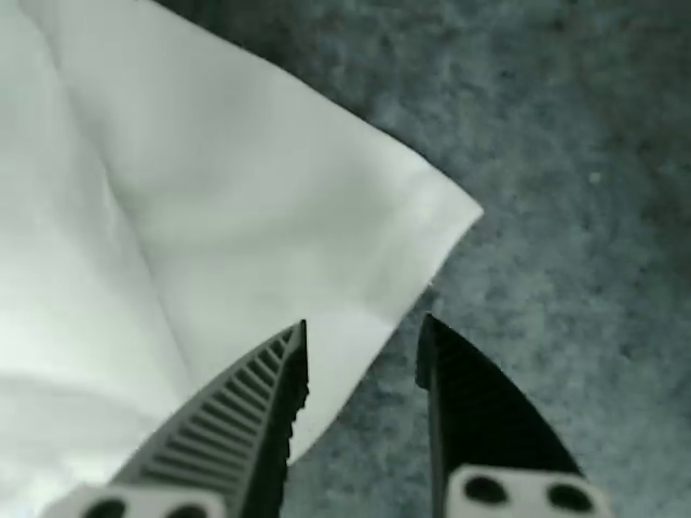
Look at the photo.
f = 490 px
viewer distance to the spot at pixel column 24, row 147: 123 mm
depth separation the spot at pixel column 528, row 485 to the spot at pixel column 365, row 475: 94 mm
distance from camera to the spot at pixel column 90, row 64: 116 mm
